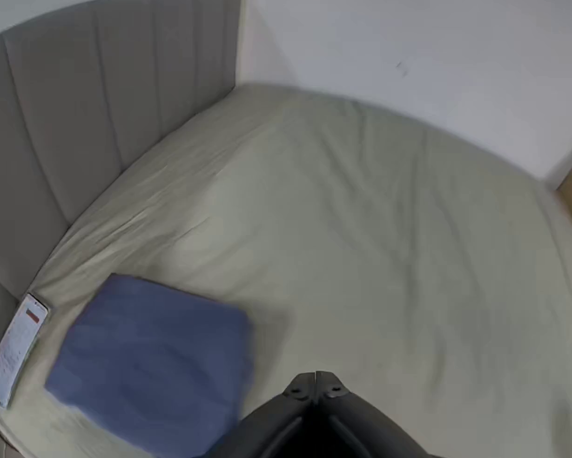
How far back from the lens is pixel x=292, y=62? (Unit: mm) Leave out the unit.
864
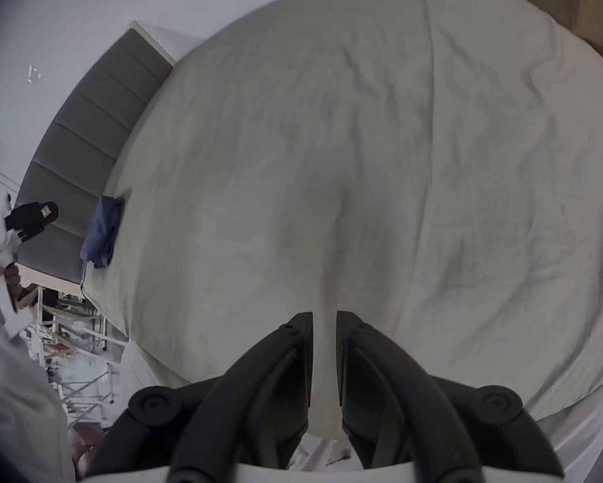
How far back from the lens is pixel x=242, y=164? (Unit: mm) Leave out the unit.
269
